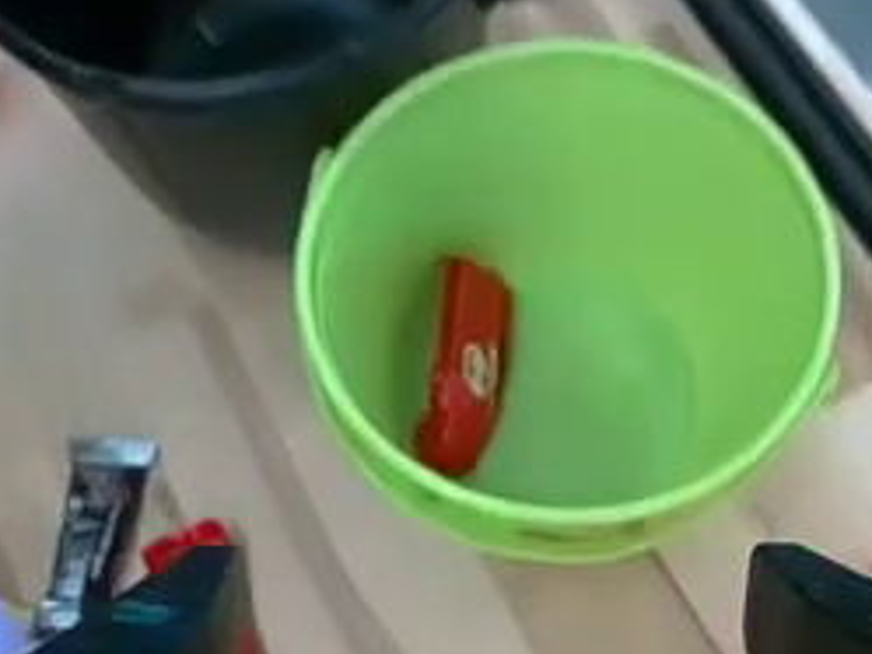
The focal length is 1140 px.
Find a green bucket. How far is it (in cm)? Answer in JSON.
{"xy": [565, 159], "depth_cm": 37.7}
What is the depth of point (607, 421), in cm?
41.4
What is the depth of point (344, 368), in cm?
35.0
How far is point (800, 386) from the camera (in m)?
0.296
